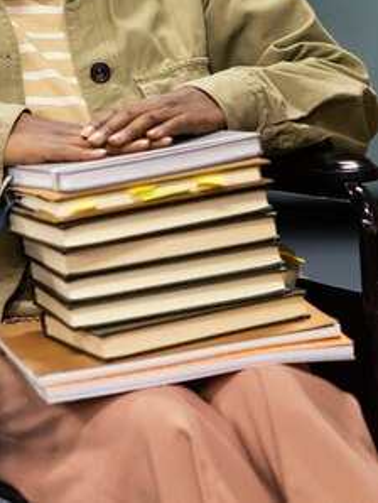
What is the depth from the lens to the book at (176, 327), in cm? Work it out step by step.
Edge pixels: (46, 335), (310, 312)
Actual size across the line of sight ≈ 22.2 cm
Apparent size = √((310 − 46)² + (335 − 312)²) = 265 px
Focal length ≈ 4320 px
Distance from the camera = focal length × actual size / apparent size = 4320 × 22.2 / 265 = 361.9 cm
